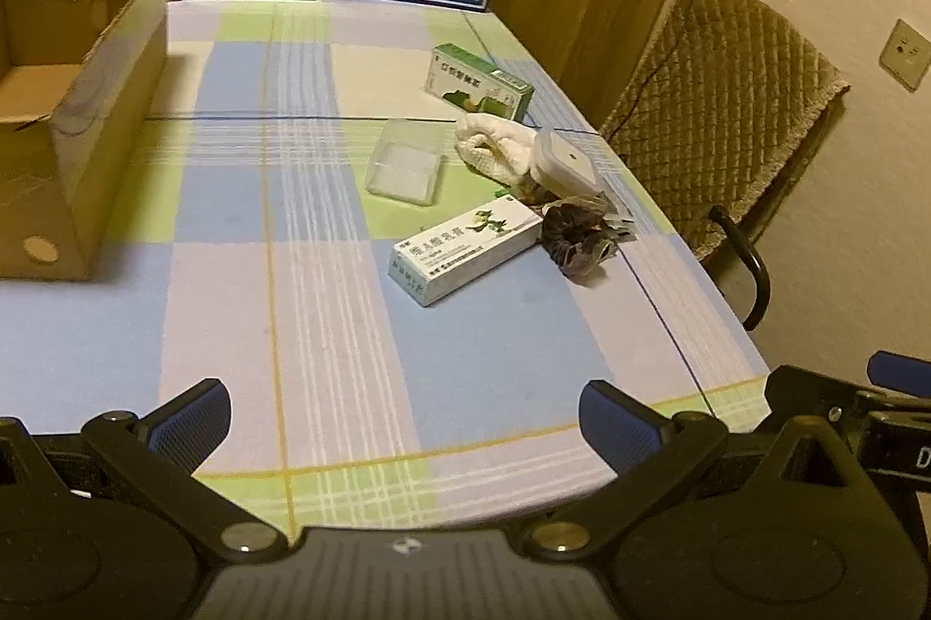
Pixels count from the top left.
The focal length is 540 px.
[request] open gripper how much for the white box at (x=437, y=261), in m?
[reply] about 0.046 m
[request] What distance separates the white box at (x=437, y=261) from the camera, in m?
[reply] about 0.362 m
